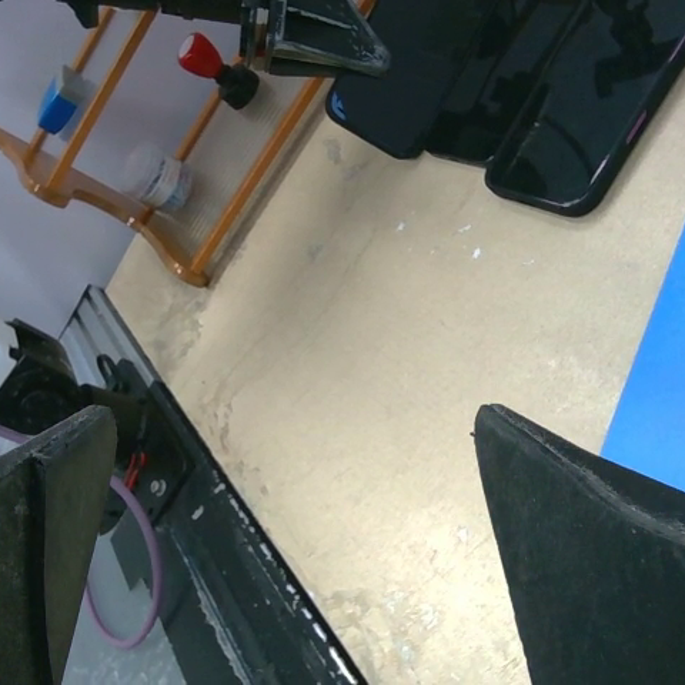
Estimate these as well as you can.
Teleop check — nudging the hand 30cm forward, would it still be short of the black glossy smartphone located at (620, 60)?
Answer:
no
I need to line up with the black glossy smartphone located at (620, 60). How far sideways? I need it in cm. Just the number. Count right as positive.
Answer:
17.5
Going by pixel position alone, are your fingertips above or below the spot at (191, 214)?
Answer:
below
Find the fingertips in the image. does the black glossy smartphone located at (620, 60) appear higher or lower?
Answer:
higher
